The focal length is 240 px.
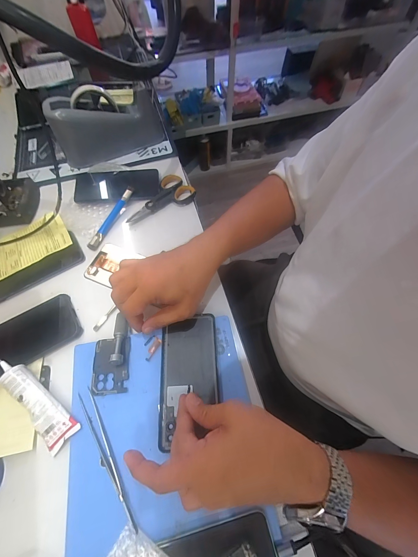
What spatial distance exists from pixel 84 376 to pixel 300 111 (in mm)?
1711

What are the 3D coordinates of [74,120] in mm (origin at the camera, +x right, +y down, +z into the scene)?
(-249, -291, 447)

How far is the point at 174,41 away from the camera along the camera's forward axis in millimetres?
319

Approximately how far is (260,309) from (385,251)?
1.123ft

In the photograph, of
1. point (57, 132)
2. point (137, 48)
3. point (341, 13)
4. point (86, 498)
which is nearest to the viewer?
point (86, 498)

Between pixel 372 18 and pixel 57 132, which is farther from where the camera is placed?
pixel 372 18

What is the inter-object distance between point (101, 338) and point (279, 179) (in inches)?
14.50

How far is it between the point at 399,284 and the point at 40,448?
430 mm

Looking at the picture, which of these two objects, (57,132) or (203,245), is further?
(57,132)

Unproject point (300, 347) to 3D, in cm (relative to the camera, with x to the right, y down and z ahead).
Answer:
(13.7, 10.3, 36.1)

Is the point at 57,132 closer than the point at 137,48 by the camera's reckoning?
Yes

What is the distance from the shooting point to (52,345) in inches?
13.37

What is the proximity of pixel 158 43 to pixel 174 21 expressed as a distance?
4.172 ft

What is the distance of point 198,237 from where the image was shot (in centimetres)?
33.2

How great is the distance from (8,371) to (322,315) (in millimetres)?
401

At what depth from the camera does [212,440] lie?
20.9 cm

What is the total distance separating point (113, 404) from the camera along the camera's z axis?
30.5 cm

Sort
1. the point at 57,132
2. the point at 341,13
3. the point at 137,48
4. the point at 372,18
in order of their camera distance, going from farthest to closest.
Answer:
the point at 372,18, the point at 341,13, the point at 137,48, the point at 57,132

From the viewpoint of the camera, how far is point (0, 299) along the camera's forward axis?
377 mm

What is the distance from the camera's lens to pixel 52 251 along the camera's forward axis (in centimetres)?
39.8

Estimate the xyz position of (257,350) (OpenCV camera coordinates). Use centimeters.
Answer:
(10.4, 15.4, 51.6)

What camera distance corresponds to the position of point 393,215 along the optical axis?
0.221 metres

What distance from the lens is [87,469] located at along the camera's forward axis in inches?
10.91
